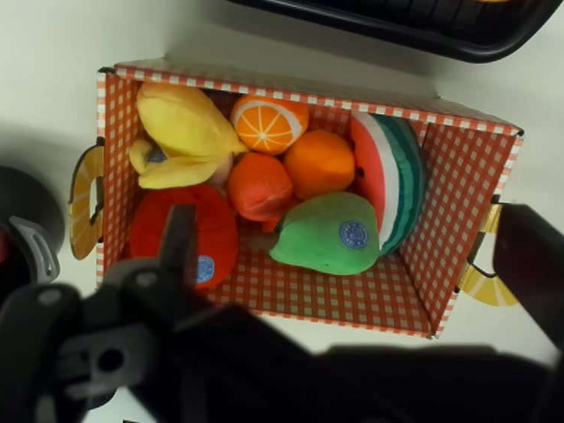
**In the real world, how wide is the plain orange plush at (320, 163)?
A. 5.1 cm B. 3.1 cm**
A. 5.1 cm

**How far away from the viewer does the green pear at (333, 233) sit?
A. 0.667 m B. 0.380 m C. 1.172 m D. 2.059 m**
B. 0.380 m

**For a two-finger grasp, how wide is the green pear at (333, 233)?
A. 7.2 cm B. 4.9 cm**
A. 7.2 cm

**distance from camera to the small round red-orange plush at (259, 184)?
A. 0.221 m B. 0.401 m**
B. 0.401 m

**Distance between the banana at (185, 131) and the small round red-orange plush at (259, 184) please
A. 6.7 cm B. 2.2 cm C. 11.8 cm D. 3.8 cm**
A. 6.7 cm

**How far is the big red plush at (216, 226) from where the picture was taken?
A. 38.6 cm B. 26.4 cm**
A. 38.6 cm

